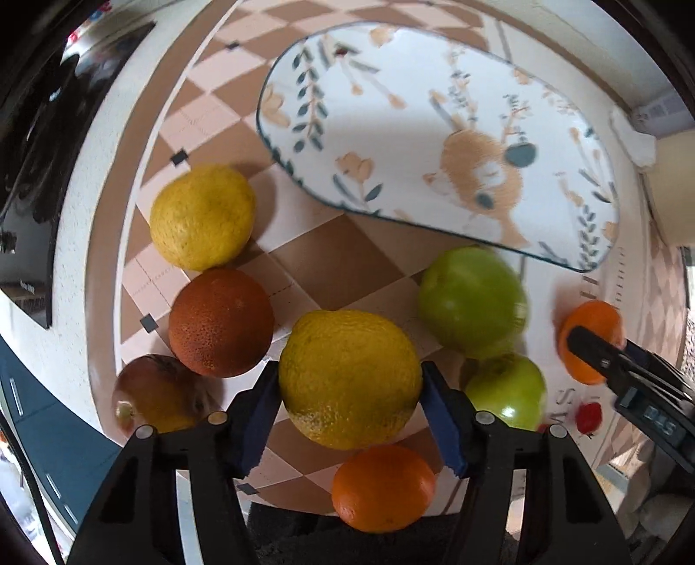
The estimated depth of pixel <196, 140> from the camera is 14.3 cm.
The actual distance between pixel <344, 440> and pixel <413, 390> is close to 3.4 cm.
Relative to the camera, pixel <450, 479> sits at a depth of 16.5 cm.
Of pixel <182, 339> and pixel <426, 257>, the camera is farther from pixel <426, 257>.
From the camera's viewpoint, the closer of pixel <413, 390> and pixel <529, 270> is pixel <413, 390>.
